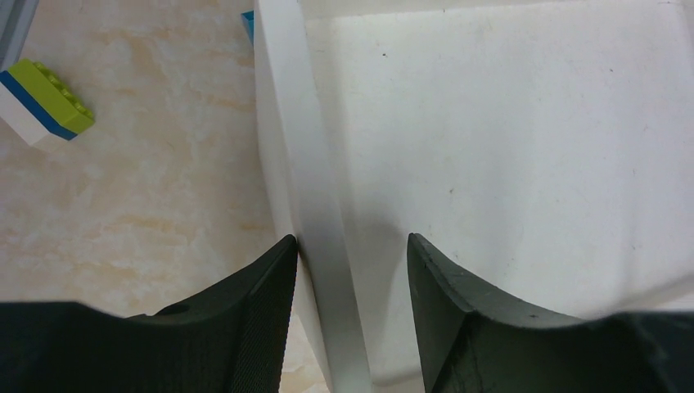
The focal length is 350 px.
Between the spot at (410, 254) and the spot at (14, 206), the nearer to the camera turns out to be the spot at (410, 254).
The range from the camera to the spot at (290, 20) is 12.1 cm.
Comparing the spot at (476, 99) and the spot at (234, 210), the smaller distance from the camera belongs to the spot at (476, 99).
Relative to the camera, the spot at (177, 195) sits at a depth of 35.8 cm.
